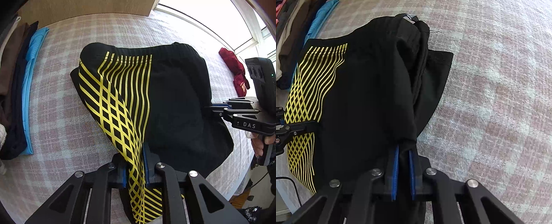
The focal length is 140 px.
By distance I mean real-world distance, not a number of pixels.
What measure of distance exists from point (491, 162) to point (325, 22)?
0.410 meters

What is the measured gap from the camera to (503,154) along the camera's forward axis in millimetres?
104

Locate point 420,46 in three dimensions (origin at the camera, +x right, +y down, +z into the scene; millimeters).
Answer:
(8, -67, 127)

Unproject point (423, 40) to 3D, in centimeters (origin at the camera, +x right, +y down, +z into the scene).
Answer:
(1.2, -7.6, 13.1)

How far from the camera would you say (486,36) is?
123mm

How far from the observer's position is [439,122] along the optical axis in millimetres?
126

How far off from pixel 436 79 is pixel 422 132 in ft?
0.172

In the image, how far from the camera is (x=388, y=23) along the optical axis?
11.1 cm

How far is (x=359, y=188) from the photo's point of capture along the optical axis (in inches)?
2.20

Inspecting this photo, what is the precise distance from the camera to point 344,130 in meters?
0.142

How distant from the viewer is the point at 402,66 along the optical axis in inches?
4.26

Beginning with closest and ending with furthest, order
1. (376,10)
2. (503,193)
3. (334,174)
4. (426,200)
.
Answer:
(426,200), (503,193), (334,174), (376,10)

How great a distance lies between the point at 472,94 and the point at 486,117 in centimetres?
2.6

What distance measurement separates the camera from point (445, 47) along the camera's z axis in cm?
13.5

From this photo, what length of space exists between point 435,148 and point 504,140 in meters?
0.068

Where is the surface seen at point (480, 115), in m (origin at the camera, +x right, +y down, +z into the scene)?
(0.062, 0.004, 0.116)

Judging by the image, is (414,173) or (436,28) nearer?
(414,173)

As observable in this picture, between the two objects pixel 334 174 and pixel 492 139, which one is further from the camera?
pixel 334 174

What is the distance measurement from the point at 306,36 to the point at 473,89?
13.36 inches

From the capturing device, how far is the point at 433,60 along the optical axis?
0.433 feet

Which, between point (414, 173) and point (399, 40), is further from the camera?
point (399, 40)

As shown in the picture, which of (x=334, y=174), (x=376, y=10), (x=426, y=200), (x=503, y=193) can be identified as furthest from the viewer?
(x=376, y=10)

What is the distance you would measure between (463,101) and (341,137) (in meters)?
0.140
